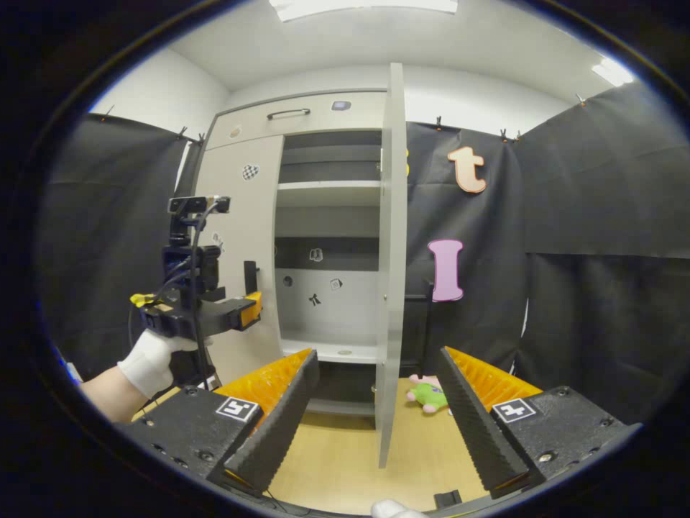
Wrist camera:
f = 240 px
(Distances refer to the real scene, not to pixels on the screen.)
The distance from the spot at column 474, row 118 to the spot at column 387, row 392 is 152.8 centimeters.
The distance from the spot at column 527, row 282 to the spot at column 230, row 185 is 133.3 centimeters.
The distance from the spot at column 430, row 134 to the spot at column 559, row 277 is 104.9 centimeters.
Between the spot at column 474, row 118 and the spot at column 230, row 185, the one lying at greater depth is the spot at column 474, row 118.
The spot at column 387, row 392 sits 23.6 centimeters from the camera.
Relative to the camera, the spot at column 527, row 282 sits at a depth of 91.1 centimeters.
